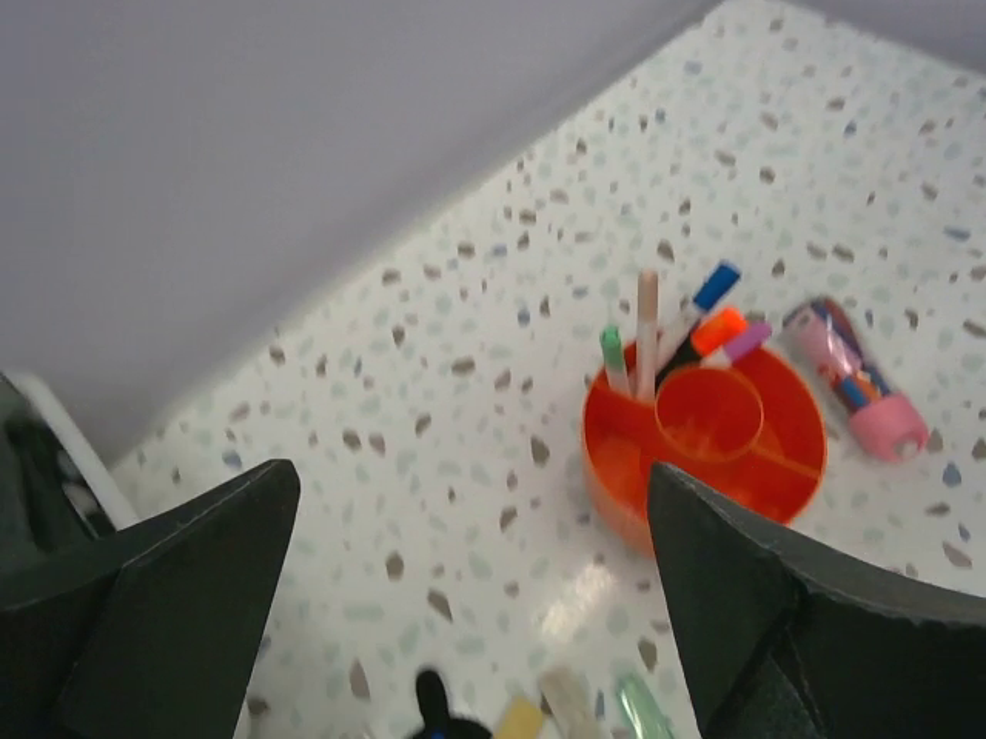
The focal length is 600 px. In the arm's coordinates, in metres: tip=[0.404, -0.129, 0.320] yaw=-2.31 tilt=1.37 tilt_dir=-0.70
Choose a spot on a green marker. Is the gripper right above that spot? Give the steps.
Green marker: at (610, 342)
Where the gripper would land: (547, 630)
Gap right in the picture ≈ 0.051 m
Gap up in the picture ≈ 0.140 m
Picture right, in the arm's axes = (cos(yaw), sin(yaw)) = (cos(-2.31), sin(-2.31)) = (-0.674, -0.739)
Picture up, in the arm's axes = (-sin(yaw), cos(yaw)) = (0.739, -0.674)
Move = gap right × picture right + gap up × picture up = 0.051 × (-0.674, -0.739) + 0.140 × (0.739, -0.674) = (0.069, -0.132) m
Goal = tip + move = (0.404, -0.129) + (0.069, -0.132) = (0.473, -0.261) m
Distance to move = √(0.069² + (-0.132)²) = 0.149 m
Lined up (within 0.02 m)? 0.149 ≥ 0.02, so no
